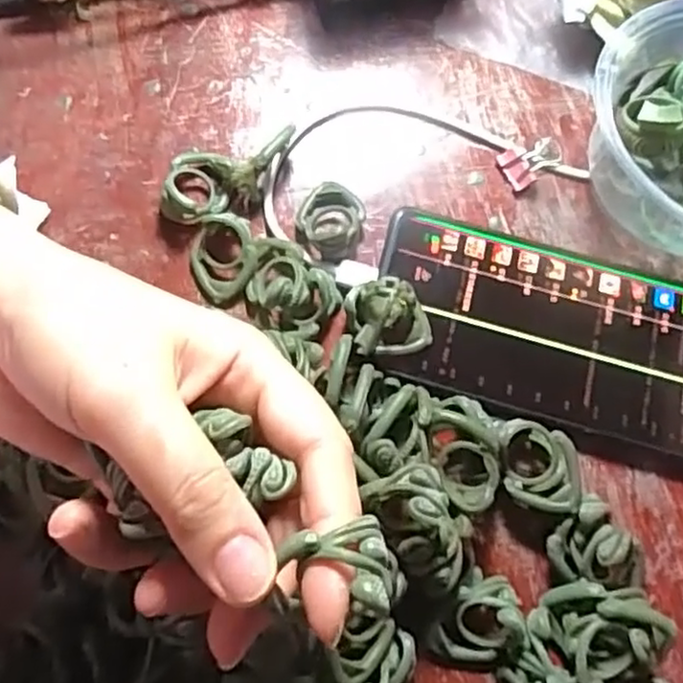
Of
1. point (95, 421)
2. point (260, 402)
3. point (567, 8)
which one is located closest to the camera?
point (95, 421)

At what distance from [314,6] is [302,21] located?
1.2cm

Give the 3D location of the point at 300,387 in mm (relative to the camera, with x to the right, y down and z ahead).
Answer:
(-13, 12, 212)

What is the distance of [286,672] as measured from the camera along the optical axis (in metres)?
0.24

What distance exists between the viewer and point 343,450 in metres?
0.20

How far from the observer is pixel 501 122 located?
12.37 inches

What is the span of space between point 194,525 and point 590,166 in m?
0.24

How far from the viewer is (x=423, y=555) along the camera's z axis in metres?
0.26

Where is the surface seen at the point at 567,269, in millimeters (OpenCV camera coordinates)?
(101, -34, 297)

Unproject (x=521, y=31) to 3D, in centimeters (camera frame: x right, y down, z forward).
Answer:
(9.4, -16.2, 32.2)

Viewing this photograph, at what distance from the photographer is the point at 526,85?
1.043 ft

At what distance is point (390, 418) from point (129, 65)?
0.693ft

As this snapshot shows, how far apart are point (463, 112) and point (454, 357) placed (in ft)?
0.40

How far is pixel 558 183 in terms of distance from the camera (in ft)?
1.03

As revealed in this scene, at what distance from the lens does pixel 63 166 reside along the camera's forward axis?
303 millimetres

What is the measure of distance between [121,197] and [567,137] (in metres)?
0.22

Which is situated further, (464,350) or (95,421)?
(464,350)

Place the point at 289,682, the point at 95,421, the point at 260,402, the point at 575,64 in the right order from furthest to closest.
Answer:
the point at 575,64, the point at 289,682, the point at 260,402, the point at 95,421

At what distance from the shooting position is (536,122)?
317mm

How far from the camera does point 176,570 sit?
0.20 metres

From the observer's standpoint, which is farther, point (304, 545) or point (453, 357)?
point (453, 357)

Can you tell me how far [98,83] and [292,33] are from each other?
0.10 meters

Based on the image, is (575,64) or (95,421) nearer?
(95,421)
